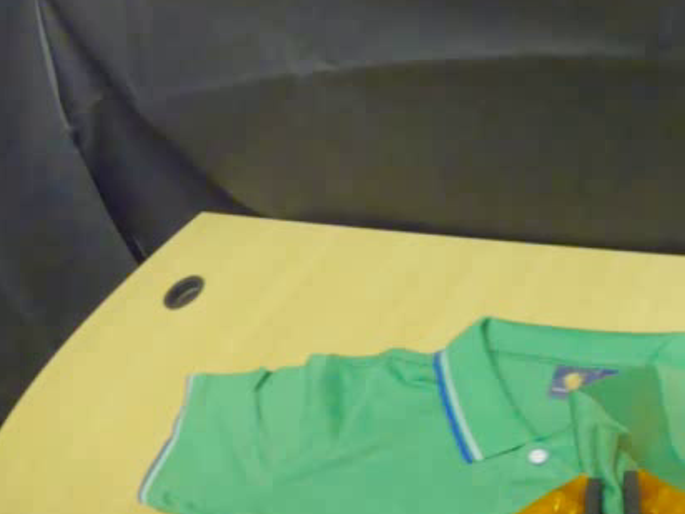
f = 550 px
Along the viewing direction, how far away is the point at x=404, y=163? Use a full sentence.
The point at x=404, y=163 has a depth from the camera of 46.5 centimetres.
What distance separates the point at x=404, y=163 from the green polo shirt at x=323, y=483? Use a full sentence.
As the crow flies, the point at x=404, y=163 to the green polo shirt at x=323, y=483 is 30.1 centimetres.
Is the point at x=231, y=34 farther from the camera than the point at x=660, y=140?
Yes.
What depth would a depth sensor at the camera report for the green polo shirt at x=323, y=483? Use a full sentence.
In this image, the depth of the green polo shirt at x=323, y=483 is roughly 31.4 centimetres.
